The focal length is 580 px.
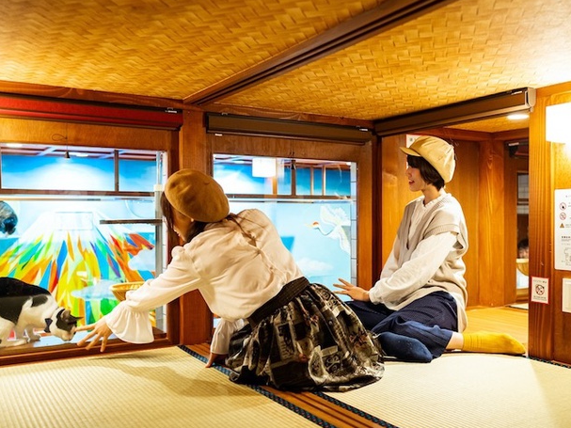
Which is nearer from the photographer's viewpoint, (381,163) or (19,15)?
(19,15)

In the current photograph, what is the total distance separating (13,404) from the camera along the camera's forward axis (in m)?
2.72

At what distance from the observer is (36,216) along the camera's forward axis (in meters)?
3.56

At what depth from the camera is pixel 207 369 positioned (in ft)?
10.9

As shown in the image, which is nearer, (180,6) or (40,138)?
(180,6)

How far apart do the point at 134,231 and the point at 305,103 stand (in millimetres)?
1473

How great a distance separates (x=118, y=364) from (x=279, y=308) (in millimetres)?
1143

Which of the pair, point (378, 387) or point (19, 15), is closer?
point (19, 15)

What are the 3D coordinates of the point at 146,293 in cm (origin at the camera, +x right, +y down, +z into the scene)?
(-74, 43, 313)

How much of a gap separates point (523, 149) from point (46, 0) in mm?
4630

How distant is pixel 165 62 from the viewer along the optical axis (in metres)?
3.05

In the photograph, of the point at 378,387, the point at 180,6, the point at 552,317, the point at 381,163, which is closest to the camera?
the point at 180,6

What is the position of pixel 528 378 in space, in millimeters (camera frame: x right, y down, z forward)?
(1302, 883, 3021)

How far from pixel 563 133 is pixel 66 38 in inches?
104

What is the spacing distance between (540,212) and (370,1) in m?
1.96

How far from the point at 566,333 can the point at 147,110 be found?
9.77 feet

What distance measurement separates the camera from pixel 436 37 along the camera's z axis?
258 cm

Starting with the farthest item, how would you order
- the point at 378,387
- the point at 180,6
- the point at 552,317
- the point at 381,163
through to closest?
the point at 381,163 → the point at 552,317 → the point at 378,387 → the point at 180,6

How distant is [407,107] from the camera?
426 cm

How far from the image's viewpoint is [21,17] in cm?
237

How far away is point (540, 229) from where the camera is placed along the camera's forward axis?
11.4 ft

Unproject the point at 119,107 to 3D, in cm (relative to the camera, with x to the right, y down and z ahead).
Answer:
(-106, -68, 378)

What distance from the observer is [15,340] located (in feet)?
11.7
